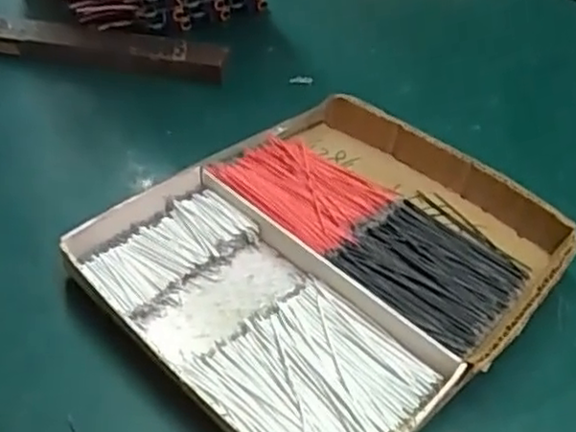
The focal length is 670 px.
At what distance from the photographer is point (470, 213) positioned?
383 millimetres

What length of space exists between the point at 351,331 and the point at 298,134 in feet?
0.49

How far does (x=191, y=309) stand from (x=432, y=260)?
0.13 metres

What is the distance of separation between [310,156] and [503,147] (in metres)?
0.14

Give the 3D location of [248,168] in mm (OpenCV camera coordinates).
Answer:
(-22, -29, 399)

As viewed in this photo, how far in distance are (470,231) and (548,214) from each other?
43 mm

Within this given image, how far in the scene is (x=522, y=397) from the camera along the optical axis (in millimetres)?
305

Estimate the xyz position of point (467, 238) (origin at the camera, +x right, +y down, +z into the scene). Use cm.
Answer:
(10.0, 1.3, 36.8)

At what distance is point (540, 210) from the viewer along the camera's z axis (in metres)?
0.36

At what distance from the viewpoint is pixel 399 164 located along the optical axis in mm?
418

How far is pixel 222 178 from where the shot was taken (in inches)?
15.38

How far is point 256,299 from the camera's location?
13.47 inches

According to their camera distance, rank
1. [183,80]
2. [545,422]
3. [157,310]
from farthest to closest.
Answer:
1. [183,80]
2. [157,310]
3. [545,422]

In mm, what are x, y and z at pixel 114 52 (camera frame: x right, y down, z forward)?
(-125, -119, 495)

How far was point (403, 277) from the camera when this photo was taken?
13.48 inches

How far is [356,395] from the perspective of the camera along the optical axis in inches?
11.86

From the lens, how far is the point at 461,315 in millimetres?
326

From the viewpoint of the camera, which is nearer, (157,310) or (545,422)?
(545,422)

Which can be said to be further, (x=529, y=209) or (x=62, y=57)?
(x=62, y=57)

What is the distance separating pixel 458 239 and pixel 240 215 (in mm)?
121

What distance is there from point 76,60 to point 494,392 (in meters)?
0.37

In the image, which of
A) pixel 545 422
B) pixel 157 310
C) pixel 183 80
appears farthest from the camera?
pixel 183 80

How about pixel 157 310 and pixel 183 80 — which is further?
pixel 183 80
